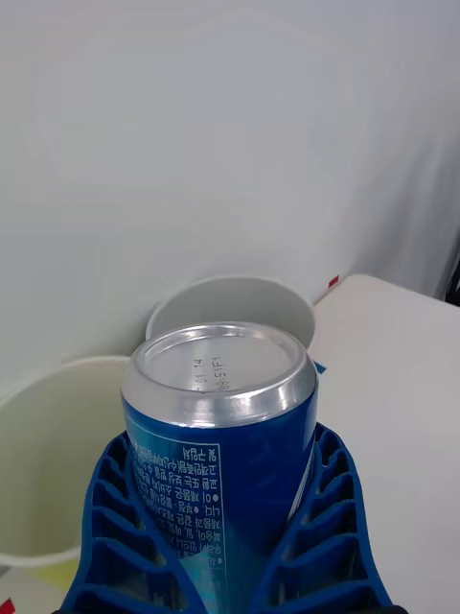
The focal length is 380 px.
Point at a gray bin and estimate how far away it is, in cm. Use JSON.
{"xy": [230, 300], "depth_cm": 56.1}
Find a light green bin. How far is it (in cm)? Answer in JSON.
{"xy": [42, 461], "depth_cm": 42.6}
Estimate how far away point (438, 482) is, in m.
0.505
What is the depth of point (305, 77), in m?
0.532
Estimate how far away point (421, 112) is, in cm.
84.5
